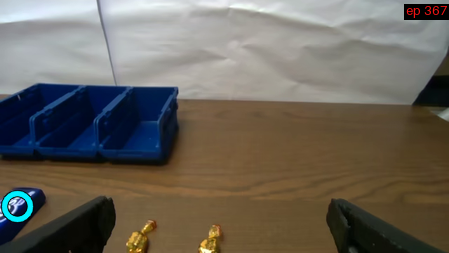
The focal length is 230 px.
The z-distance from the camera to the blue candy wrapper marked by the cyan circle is 27.3 cm.
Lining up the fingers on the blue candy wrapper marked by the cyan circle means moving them 24.9 cm to the left and 13.7 cm down.
